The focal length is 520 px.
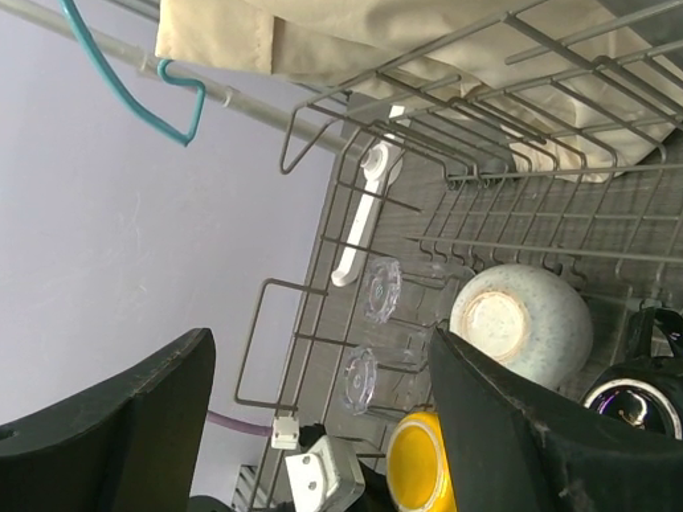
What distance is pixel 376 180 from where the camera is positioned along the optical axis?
743mm

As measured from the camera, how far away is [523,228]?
0.524 metres

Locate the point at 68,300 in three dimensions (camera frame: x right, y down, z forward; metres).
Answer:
(-0.429, 0.070, 0.797)

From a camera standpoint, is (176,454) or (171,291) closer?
(176,454)

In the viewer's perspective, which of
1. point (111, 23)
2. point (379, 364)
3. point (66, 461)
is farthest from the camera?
point (111, 23)

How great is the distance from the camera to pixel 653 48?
0.270m

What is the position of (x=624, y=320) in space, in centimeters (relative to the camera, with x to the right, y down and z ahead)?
(20.6, 4.8, 38.1)

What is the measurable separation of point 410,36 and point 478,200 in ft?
1.055

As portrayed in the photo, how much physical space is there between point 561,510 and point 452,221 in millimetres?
570

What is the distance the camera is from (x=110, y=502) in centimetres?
7.8

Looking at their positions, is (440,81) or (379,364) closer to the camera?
(440,81)

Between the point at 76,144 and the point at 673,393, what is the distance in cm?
82.0

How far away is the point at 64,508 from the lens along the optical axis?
0.065 metres

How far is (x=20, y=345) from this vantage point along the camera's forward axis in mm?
771

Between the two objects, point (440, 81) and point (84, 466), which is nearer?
point (84, 466)

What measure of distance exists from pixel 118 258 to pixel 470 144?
594 mm

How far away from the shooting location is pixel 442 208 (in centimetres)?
64.1

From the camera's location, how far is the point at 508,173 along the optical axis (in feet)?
1.663

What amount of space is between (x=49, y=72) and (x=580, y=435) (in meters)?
0.884

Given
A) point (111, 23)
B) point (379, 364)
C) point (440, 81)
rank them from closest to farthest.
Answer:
1. point (440, 81)
2. point (379, 364)
3. point (111, 23)

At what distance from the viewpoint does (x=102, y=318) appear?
823mm

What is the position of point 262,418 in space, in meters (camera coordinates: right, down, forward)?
(-0.150, 0.310, 0.973)

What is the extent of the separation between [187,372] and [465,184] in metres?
0.519
